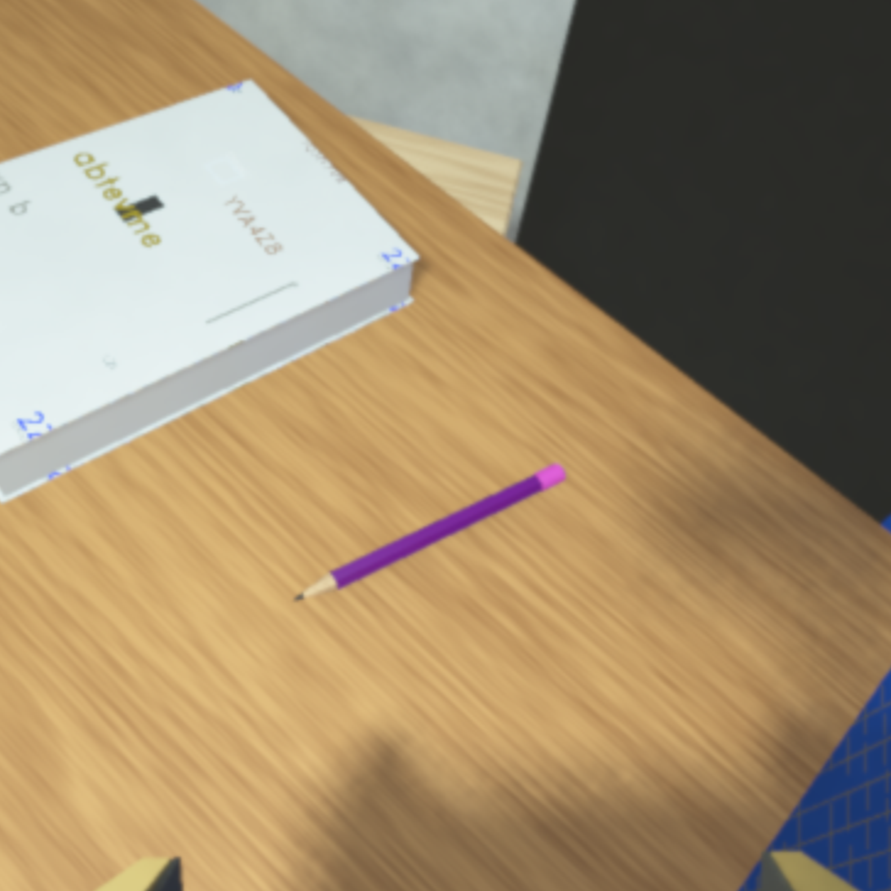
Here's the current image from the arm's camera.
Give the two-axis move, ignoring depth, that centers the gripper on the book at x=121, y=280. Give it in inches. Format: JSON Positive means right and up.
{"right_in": -5.7, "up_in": 5.0}
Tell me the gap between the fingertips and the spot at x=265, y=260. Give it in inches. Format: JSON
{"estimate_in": 12.3}
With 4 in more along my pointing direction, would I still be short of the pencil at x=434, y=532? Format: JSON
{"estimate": true}
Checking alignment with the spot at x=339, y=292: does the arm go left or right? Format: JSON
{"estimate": "left"}
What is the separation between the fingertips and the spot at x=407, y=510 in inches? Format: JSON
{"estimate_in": 9.3}
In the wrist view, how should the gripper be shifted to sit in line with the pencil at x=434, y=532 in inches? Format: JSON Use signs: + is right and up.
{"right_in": -0.6, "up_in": 1.0}
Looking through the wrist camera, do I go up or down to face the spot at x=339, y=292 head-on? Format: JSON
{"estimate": "up"}
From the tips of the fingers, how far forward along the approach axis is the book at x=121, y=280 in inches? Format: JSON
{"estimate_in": 9.8}
